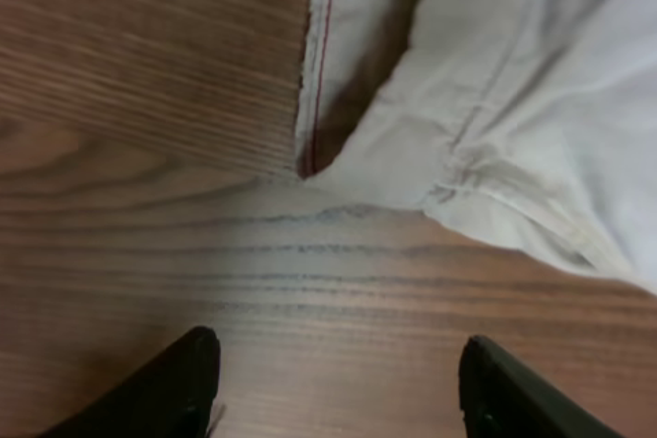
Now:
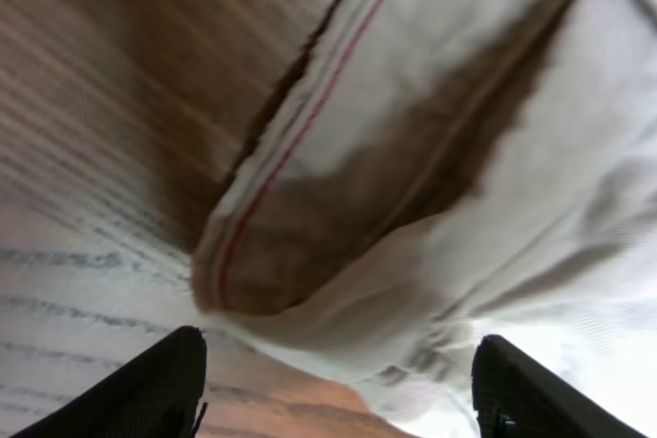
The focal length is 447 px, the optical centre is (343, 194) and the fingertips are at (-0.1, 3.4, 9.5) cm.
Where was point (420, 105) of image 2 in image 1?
[387, 13]
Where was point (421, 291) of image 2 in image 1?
[419, 123]
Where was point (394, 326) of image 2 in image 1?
[415, 155]
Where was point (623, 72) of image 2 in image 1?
out of view
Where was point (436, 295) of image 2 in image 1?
[438, 126]
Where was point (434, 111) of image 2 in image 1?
[393, 15]
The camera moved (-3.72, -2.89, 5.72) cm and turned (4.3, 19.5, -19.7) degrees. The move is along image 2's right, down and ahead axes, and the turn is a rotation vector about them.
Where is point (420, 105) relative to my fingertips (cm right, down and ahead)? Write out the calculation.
In image 1: (387, 13)
Lens distortion: small
With the camera's turn undone = (387, 13) rotated by (-4.3, -19.5, 19.7) degrees = (289, 49)
Disparity in x = 289 − 420 = -131 px
Pixels from centre = 289 − 343 = -54 px
Depth = (focal length × move right − pixels from centre × move ahead) ÷ disparity = (447 × (-3.72) − (-54) × 5.72) ÷ (-131) = (-1662.84 − (-308.88)) ÷ (-131) = -1353.96 ÷ (-131) = 10.3 cm
Right of the camera = (x − centre x) × depth ÷ focal length = (420 − 343) × 10.3 ÷ 447 = 1.8 cm
Down from the camera = (y − centre y) × depth ÷ focal length = (105 − 194) × 10.3 ÷ 447 = -2.1 cm
Offset = (right, down, depth) − fingertips = (1.8, -2.1, 10.3) − (-0.1, 3.4, 9.5) = (1.9, -5.5, 0.8) cm
Is that point where the fingertips would close? no
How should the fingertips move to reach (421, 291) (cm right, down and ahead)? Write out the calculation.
In image 1: (419, 123)
Lens distortion: small
With the camera's turn undone = (419, 123) rotated by (-4.3, -19.5, 19.7) degrees = (282, 160)
Disparity in x = 282 − 421 = -139 px
Pixels from centre = 282 − 343 = -61 px
Depth = (focal length × move right − pixels from centre × move ahead) ÷ disparity = (447 × (-3.72) − (-61) × 5.72) ÷ (-139) = (-1662.84 − (-348.92)) ÷ (-139) = -1313.92 ÷ (-139) = 9.5 cm
Right of the camera = (x − centre x) × depth ÷ focal length = (421 − 343) × 9.5 ÷ 447 = 1.7 cm
Down from the camera = (y − centre y) × depth ÷ focal length = (291 − 194) × 9.5 ÷ 447 = 2.1 cm
Offset = (right, down, depth) − fingertips = (1.7, 2.1, 9.5) − (-0.1, 3.4, 9.5) = (1.8, -1.3, 0.0) cm
Is that point where the fingertips would close? maybe
